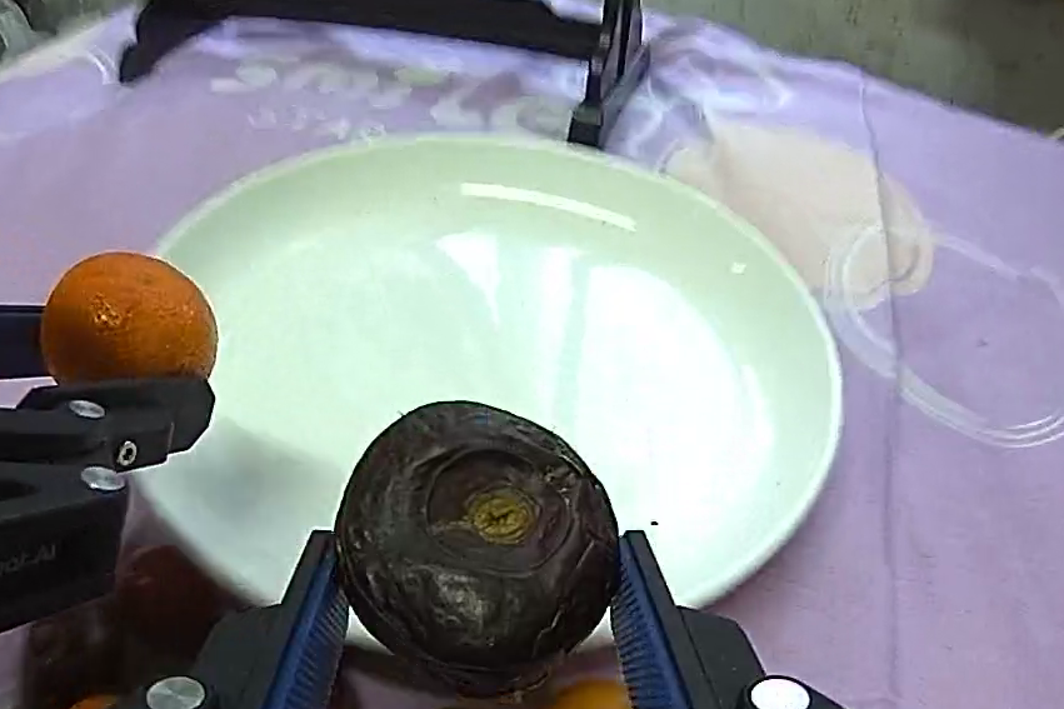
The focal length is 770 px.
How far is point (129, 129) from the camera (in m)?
0.426
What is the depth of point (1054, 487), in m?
0.239
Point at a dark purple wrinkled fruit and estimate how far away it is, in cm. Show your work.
Pixel: (478, 544)
Edges: (372, 442), (576, 646)
Apparent size = √((576 - 372)² + (646 - 442)²) = 288 px
Real size ≈ 4.4 cm
Distance = focal length × real size / apparent size = 770 × 4.4 / 288 = 11.8 cm
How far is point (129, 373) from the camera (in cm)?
16.3
